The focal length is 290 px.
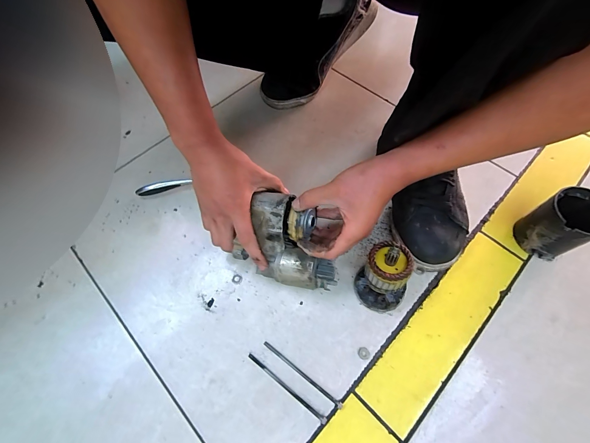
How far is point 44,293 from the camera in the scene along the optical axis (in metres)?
0.429

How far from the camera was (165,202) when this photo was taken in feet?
1.609

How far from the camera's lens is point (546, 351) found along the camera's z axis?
1.179 ft

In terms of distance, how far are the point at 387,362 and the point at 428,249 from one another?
157 mm

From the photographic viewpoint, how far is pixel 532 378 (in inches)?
13.68

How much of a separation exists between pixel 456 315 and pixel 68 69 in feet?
3.036

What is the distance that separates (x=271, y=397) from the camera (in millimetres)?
351

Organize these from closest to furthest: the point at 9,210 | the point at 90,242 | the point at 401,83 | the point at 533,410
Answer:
the point at 533,410 < the point at 90,242 < the point at 401,83 < the point at 9,210

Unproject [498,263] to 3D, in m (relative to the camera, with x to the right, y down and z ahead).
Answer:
(0.301, 0.061, 0.415)

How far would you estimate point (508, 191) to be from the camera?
0.466 metres

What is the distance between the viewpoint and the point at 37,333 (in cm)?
40.1

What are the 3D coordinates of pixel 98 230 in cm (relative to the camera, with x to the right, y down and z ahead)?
(-31.9, 1.4, 47.0)

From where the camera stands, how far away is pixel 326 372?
361mm

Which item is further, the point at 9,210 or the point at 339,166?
the point at 9,210

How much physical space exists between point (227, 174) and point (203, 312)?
0.650 ft

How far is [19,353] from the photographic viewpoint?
389mm

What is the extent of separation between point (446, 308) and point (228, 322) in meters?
0.302

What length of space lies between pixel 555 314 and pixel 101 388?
1.981 ft

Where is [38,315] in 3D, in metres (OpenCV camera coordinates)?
(-0.364, 0.133, 0.412)

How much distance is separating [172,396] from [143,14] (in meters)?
0.426

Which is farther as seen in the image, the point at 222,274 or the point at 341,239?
the point at 222,274

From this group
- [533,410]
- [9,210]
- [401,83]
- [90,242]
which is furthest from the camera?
[9,210]

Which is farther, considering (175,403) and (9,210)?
(9,210)
